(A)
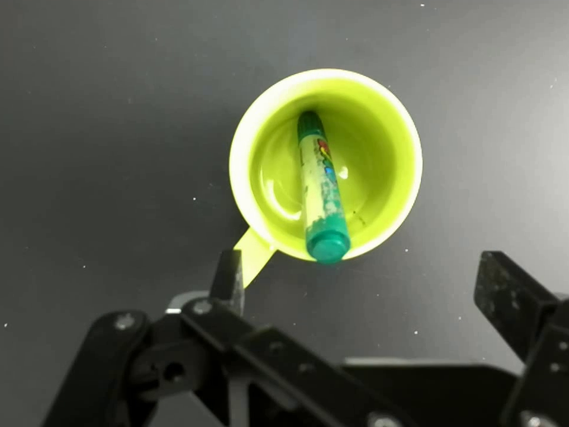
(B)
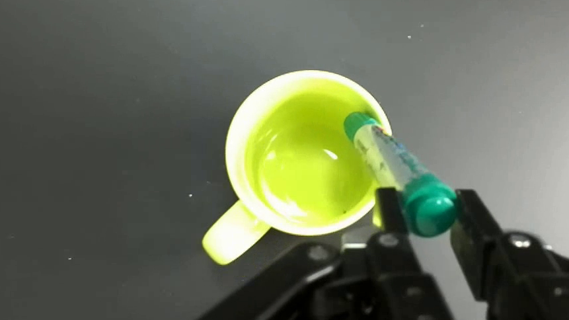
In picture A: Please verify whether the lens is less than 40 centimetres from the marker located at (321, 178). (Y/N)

Y

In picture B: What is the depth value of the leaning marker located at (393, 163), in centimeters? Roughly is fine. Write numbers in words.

nineteen centimetres

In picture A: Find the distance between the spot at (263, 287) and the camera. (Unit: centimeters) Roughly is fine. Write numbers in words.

thirty centimetres

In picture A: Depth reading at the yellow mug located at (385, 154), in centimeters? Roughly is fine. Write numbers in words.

twenty-three centimetres

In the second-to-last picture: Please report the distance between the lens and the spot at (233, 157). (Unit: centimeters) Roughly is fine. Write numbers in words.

nineteen centimetres

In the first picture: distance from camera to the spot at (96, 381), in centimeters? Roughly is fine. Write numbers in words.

nine centimetres

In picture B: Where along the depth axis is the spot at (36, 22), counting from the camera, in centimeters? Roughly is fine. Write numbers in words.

thirty-seven centimetres

